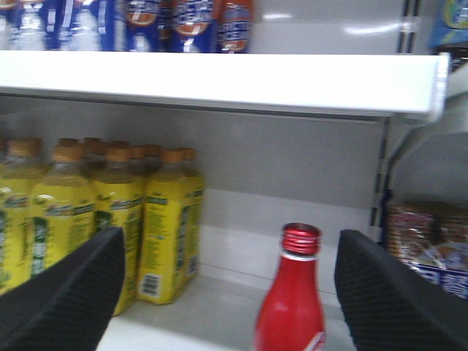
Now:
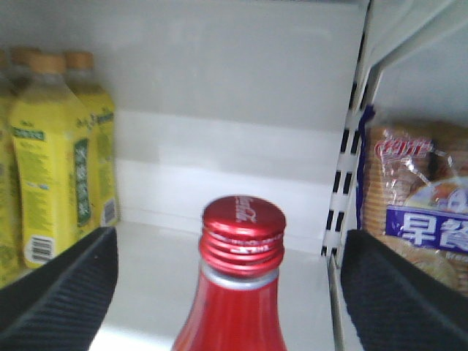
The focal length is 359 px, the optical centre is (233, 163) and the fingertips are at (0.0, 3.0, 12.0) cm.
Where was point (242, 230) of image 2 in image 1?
[301, 233]
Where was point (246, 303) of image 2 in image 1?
[301, 268]
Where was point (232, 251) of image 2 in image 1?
[296, 242]
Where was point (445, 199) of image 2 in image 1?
[444, 258]
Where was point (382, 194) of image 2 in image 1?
[397, 254]
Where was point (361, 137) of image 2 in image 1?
[383, 212]
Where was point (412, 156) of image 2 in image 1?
[419, 226]
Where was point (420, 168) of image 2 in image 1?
[425, 235]
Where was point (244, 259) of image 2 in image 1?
[301, 246]
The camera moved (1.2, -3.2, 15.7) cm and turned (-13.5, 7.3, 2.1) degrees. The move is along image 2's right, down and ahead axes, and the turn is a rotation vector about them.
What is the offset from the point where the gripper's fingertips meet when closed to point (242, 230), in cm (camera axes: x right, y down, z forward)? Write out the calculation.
Same point in image 1: (301, 233)
Lens distortion: small
Without the rotation = (301, 233) rotated by (13.5, -7.3, -2.1) degrees = (254, 145)
Disparity in y = 145 − 230 = -85 px
Pixels from centre = 145 − 163 = -18 px
Depth = (focal length × move down − pixels from centre × move ahead) ÷ disparity = (359 × (-3.2) − (-18) × 15.7) ÷ (-85) = (-1148.8 − (-282.6)) ÷ (-85) = -866.2 ÷ (-85) = 10.2 cm
Right of the camera = (x − centre x) × depth ÷ focal length = (242 − 233) × 10.2 ÷ 359 = 0.3 cm
Down from the camera = (y − centre y) × depth ÷ focal length = (230 − 163) × 10.2 ÷ 359 = 1.9 cm
From the fingertips = (right, down, depth) − fingertips = (0.3, 1.9, 10.2) − (0.0, 3.0, 12.0) = (0.3, -1.1, -1.8) cm
Between the fingers? maybe
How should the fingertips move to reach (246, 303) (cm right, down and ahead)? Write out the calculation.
Same point in image 1: (301, 268)
Lens distortion: small
Without the rotation = (301, 268) rotated by (13.5, -7.3, -2.1) degrees = (255, 178)
Disparity in y = 178 − 303 = -125 px
Pixels from centre = 178 − 163 = 15 px
Depth = (focal length × move down − pixels from centre × move ahead) ÷ disparity = (359 × (-3.2) − 15 × 15.7) ÷ (-125) = (-1148.8 − 235.5) ÷ (-125) = -1384.3 ÷ (-125) = 11.1 cm
Right of the camera = (x − centre x) × depth ÷ focal length = (246 − 233) × 11.1 ÷ 359 = 0.4 cm
Down from the camera = (y − centre y) × depth ÷ focal length = (303 − 163) × 11.1 ÷ 359 = 4.3 cm
From the fingertips = (right, down, depth) − fingertips = (0.4, 4.3, 11.1) − (0.0, 3.0, 12.0) = (0.4, 1.3, -0.9) cm
Between the fingers? yes
